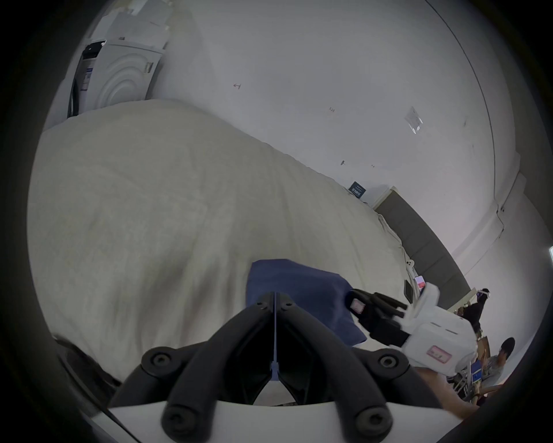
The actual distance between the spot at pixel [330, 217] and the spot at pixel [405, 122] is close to 1.277 m.
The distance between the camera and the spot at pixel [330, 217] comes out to 0.620 m.
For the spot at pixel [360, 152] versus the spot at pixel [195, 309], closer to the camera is the spot at pixel [195, 309].
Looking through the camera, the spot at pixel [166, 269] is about 0.181 m away.
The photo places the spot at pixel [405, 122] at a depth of 0.950 m.
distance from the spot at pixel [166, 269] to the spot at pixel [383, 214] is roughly 1.579 m
